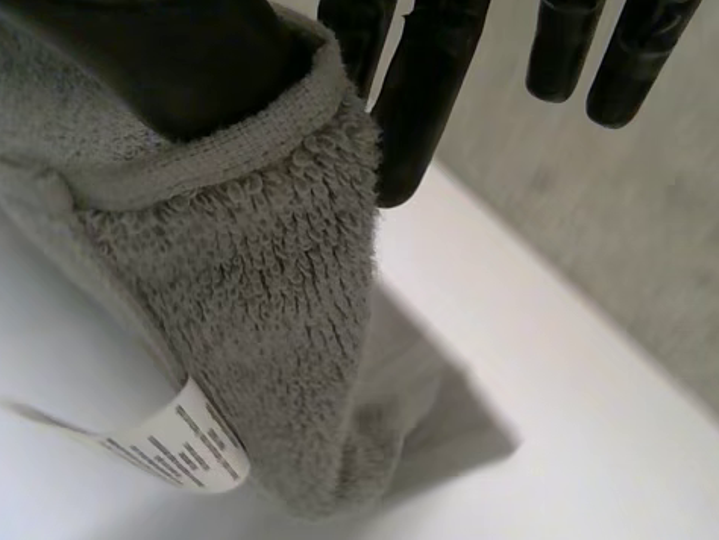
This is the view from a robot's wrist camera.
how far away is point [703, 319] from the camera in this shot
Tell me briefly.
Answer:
I'd estimate 0.626 metres.
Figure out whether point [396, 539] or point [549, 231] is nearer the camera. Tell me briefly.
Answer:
Point [396, 539] sits closer.
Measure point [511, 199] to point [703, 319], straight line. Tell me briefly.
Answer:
Around 0.246 metres.
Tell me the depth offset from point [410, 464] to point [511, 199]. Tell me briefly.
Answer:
It's 0.250 metres deeper.
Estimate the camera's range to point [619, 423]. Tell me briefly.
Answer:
About 0.584 metres from the camera.
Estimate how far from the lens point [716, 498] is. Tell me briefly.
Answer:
Point [716, 498] sits about 0.577 metres away.
